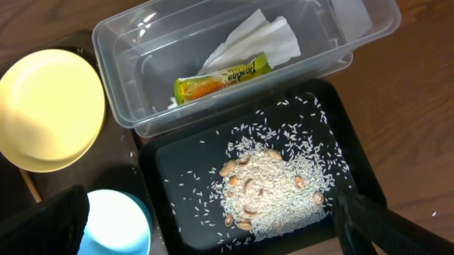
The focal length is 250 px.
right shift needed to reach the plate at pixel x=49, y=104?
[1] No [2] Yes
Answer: [1]
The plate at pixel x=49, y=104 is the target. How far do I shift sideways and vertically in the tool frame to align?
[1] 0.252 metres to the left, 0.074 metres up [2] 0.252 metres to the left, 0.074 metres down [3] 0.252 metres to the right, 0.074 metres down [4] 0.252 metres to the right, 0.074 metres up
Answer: [2]
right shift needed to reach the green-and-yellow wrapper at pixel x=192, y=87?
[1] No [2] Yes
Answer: [1]
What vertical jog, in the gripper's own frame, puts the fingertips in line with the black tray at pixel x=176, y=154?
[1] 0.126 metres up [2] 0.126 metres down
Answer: [2]
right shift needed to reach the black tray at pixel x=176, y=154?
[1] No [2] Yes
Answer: [1]
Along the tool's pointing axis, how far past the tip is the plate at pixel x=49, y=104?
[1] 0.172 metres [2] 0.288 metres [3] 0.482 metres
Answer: [2]
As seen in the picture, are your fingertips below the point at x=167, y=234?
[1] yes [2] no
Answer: [2]
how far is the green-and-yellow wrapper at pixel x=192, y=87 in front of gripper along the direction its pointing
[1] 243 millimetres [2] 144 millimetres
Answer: [1]
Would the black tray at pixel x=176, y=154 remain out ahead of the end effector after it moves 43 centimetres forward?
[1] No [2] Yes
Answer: [1]
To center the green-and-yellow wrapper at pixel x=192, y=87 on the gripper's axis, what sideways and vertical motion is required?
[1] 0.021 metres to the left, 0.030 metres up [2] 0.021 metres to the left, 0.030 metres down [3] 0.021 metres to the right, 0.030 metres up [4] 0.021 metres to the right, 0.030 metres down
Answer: [2]
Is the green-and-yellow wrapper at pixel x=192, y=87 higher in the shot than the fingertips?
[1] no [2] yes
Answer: [2]
